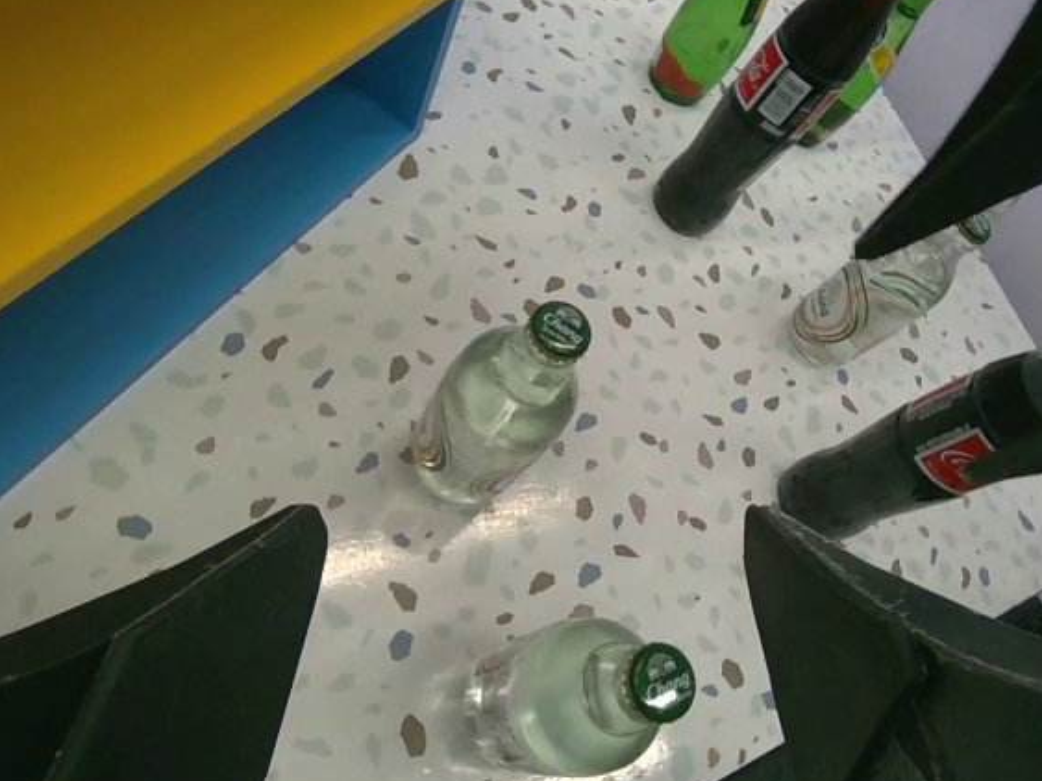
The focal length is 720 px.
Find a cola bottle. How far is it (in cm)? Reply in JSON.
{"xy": [804, 67], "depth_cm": 46.2}
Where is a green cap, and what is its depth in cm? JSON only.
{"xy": [659, 670], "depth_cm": 25.6}
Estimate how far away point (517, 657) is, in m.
0.312
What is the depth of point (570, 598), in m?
0.435
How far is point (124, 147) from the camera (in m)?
0.287
